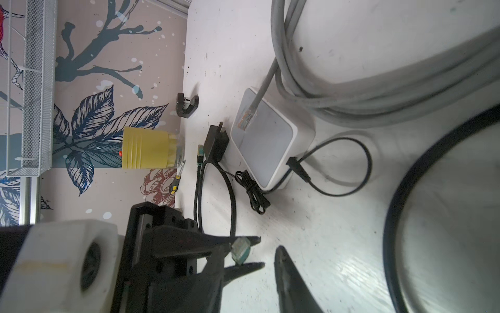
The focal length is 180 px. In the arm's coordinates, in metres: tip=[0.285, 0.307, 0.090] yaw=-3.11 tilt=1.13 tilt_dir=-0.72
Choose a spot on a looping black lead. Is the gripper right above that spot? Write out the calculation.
Looping black lead: at (233, 206)
Spot straight below the gripper: (330, 234)
Error right in the picture ≈ -0.152 m
Error up in the picture ≈ 0.011 m
Picture right, in the arm's axes = (cos(yaw), sin(yaw)) = (cos(-3.11), sin(-3.11)) = (-1.000, -0.032)
Picture up, in the arm's axes = (-sin(yaw), cos(yaw)) = (0.032, -1.000)
Move = error right × picture right + error up × picture up = -0.152 × (-1.000, -0.032) + 0.011 × (0.032, -1.000) = (0.152, -0.006) m
New position = tip + move = (0.285, 0.307) + (0.152, -0.006) = (0.437, 0.301) m
Distance to move = √(0.152² + (-0.006)²) = 0.152 m
Lined up (within 0.02 m)? 0.152 ≥ 0.02, so no
